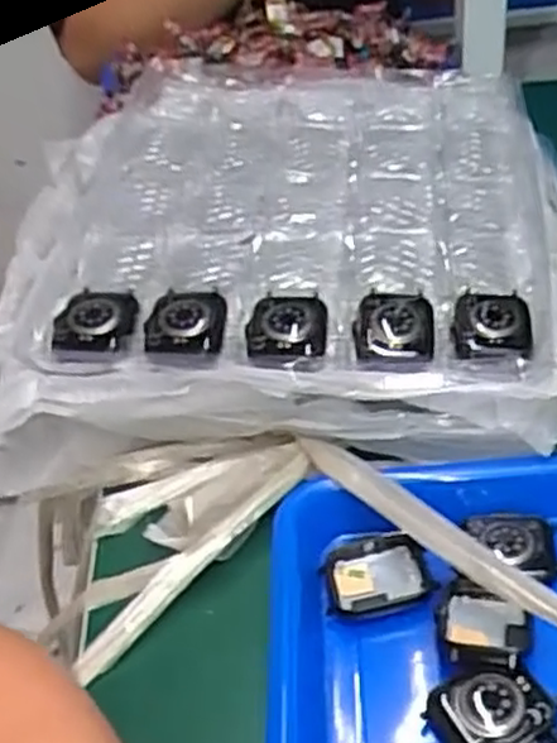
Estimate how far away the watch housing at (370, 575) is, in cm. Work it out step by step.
Edges: (323, 575), (429, 575)
Real size ≈ 4.6 cm
Apparent size = 429 - 323 = 106 px
Focal length ≈ 870 px
Depth = focal length * real size / apparent size = 870 * 4.6 / 106 = 37.8 cm
